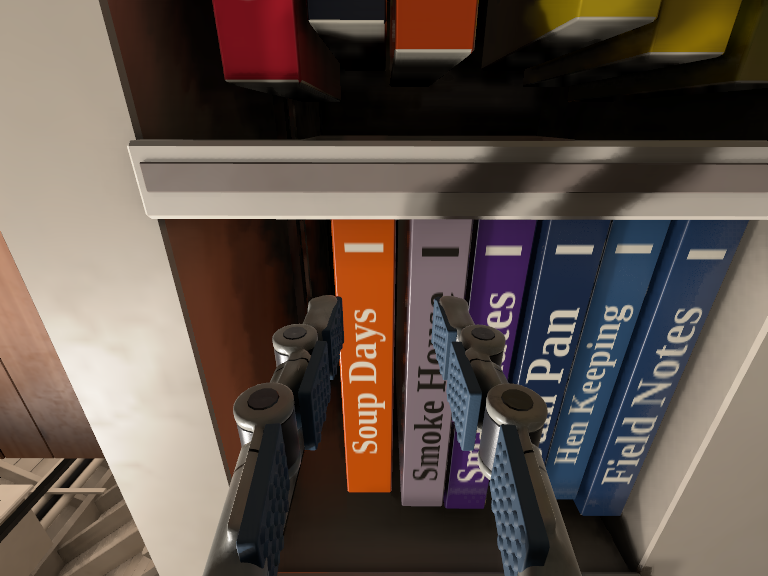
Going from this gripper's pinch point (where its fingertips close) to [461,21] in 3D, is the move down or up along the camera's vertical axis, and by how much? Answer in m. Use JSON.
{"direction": "up", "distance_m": 0.137}

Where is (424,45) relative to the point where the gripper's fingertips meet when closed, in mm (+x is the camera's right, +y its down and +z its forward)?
(16, -129, 22)

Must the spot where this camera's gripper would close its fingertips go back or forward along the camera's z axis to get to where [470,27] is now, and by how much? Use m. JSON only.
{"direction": "forward", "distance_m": 0.019}

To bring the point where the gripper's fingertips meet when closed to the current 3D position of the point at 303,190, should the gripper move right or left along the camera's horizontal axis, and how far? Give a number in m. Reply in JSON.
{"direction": "left", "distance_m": 0.035}

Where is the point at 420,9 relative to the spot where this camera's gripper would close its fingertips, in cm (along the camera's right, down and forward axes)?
(1.4, -14.1, 1.6)

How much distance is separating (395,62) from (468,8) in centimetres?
4.6

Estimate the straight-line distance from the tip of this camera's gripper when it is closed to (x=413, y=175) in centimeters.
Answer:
6.8

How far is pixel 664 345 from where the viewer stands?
0.23 meters

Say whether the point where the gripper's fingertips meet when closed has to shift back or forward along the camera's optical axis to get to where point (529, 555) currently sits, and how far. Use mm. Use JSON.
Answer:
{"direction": "back", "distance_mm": 76}

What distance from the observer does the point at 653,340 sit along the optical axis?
22.6cm

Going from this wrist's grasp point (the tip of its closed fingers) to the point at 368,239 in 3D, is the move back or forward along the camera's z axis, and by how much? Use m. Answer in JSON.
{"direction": "forward", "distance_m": 0.062}

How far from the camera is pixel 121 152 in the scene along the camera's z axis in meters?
0.16

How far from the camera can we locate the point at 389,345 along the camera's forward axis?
231mm

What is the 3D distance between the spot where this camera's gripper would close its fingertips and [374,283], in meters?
0.08

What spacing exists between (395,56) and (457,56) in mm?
30

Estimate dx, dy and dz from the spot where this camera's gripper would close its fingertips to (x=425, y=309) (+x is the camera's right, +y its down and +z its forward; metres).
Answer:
(0.023, -0.008, 0.078)

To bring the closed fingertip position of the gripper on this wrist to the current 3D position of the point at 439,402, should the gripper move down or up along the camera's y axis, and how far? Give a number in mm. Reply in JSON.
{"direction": "down", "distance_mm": 58}

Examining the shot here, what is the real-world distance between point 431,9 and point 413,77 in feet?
0.32

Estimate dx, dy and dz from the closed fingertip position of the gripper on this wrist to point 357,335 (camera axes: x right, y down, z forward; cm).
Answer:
(-1.9, 0.9, 8.9)

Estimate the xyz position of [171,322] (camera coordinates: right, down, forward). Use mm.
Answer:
(-114, 18, 191)
